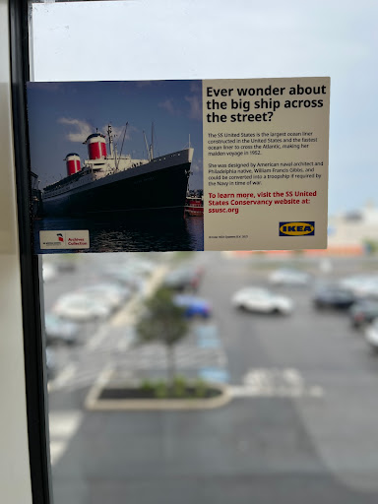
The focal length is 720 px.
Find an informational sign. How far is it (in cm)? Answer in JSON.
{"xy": [178, 163], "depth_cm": 63.0}
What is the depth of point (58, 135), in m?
0.616
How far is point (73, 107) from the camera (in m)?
0.616
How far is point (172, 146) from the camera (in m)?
0.622
